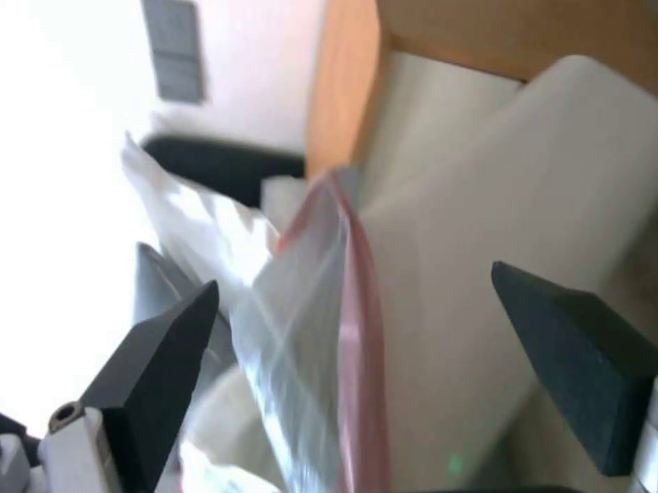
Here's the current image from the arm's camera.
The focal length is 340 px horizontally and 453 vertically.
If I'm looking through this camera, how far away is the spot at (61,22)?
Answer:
60.1 centimetres
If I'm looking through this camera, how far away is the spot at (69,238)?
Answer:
96.8 centimetres
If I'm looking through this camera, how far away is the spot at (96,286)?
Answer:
103.4 centimetres
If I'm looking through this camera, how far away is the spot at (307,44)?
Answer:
66.6 centimetres
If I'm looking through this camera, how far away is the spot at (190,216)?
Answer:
74.8 centimetres
